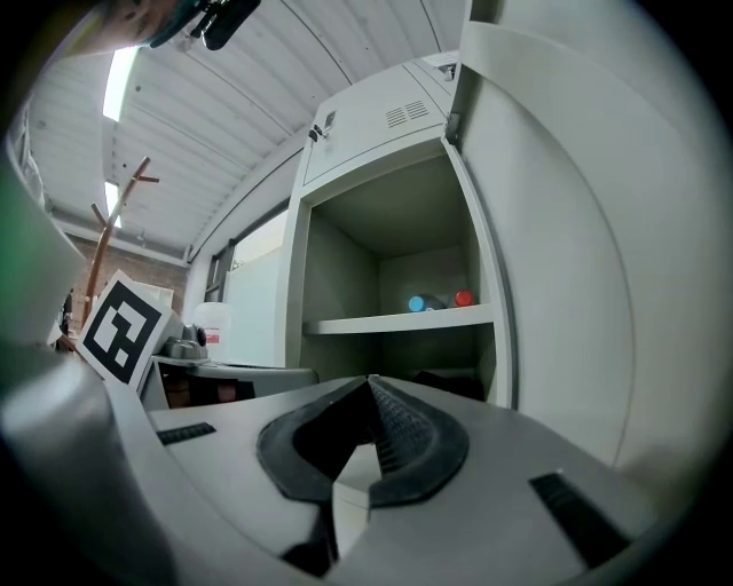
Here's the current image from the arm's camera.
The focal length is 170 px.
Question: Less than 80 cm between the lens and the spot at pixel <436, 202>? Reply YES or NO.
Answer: YES.

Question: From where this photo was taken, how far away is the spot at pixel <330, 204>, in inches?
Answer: 12.7 in.

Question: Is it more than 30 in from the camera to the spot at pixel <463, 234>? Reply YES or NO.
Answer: NO.

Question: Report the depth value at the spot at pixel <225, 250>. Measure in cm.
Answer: 256.5 cm.

